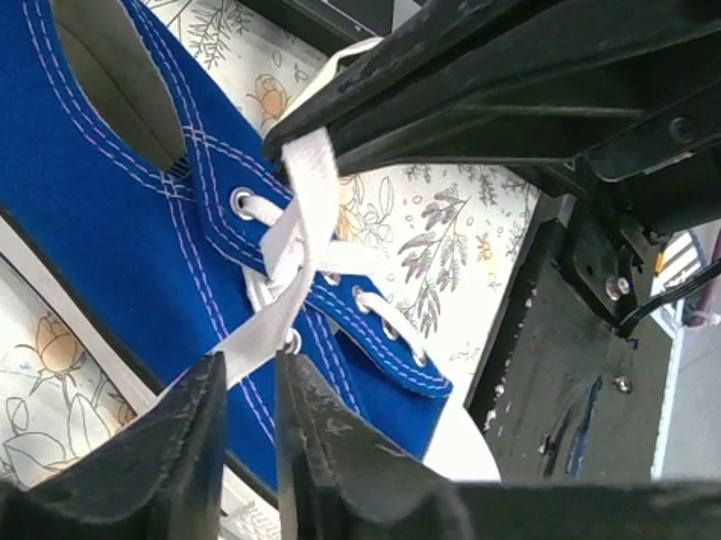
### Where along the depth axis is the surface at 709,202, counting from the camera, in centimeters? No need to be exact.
40 centimeters

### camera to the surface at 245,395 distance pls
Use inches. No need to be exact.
7 inches

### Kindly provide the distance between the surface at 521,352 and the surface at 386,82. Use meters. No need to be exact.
0.24 meters

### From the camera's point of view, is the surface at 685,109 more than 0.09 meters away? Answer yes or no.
yes

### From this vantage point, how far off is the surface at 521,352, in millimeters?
337 millimeters

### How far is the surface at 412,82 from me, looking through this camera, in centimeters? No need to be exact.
12 centimeters

